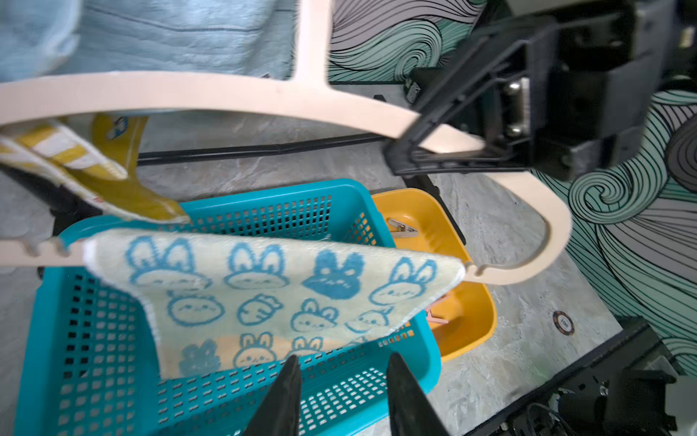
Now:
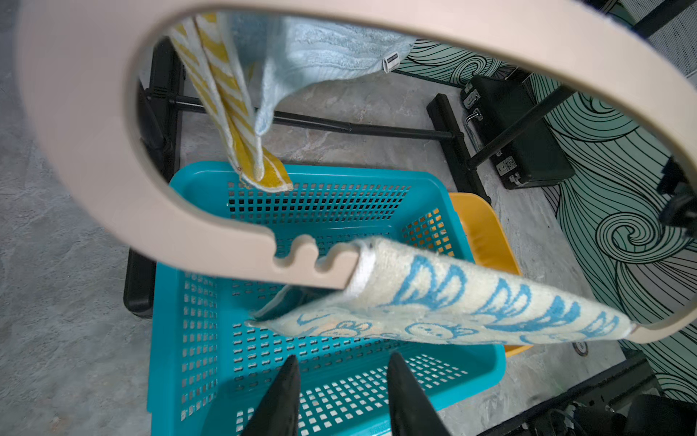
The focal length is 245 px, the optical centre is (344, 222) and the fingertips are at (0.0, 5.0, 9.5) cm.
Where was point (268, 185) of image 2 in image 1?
[158, 218]
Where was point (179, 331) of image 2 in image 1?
[52, 396]
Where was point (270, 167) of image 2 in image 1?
[160, 205]
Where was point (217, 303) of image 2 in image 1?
[134, 356]
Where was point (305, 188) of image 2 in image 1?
[228, 218]
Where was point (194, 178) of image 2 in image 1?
[90, 231]
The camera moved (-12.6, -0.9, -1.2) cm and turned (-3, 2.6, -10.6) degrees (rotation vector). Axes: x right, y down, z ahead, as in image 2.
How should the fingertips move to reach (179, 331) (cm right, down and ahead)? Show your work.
Match in image 1: (52, 396)
Lens distortion: small
With the camera's turn undone = (52, 396) rotated by (3, -2.6, 10.6) degrees = (6, 329)
Shift in x = 6 - 179 = -173 px
Pixels from centre = 6 - 344 = -338 px
Depth = (focal length * move right - pixels from centre * move ahead) / shift = (245 * (-12.6) - (-338) * (-1.2)) / (-173) = (-3087 - 405.6) / (-173) = -3492.6 / (-173) = 20.2 cm
Right of the camera: about -13.6 cm
Down from the camera: about 8.4 cm
Offset = (right, down, depth) - fingertips = (-13.6, 8.4, 20.2) - (0.0, 5.0, 9.5) = (-13.6, 3.4, 10.7) cm
If I closed now, would that point be between the fingertips? no
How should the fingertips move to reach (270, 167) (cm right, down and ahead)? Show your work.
Match in image 1: (160, 205)
Lens distortion: small
With the camera's turn undone = (160, 205) rotated by (3, -2.6, 10.6) degrees = (148, 155)
Shift in x = 148 - 270 = -122 px
Pixels from centre = 148 - 344 = -196 px
Depth = (focal length * move right - pixels from centre * move ahead) / shift = (245 * (-12.6) - (-196) * (-1.2)) / (-122) = (-3087 - 235.2) / (-122) = -3322.2 / (-122) = 27.2 cm
Right of the camera: about -8.2 cm
Down from the camera: about -5.7 cm
Offset = (right, down, depth) - fingertips = (-8.2, -5.7, 27.2) - (0.0, 5.0, 9.5) = (-8.2, -10.7, 17.7) cm
If I closed now, would that point be between the fingertips? no
